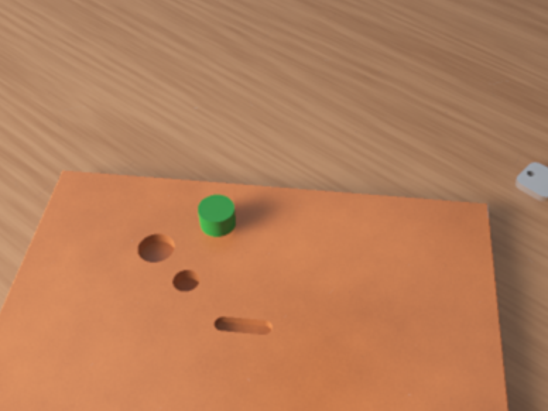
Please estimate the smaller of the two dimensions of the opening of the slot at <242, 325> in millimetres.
7
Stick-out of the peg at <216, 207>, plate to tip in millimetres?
11
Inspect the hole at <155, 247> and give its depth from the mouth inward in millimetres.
6
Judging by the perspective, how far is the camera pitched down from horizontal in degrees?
48
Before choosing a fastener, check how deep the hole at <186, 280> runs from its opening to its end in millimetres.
7
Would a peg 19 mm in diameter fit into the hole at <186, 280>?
no
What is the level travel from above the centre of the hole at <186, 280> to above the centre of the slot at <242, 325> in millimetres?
34
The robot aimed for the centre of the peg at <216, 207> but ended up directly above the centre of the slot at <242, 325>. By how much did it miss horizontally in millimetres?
57
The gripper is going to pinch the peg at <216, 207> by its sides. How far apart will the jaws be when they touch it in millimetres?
17
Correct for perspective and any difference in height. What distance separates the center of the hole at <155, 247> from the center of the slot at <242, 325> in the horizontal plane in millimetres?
58
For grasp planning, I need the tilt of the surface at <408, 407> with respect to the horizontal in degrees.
0
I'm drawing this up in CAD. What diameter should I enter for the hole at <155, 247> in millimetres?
17
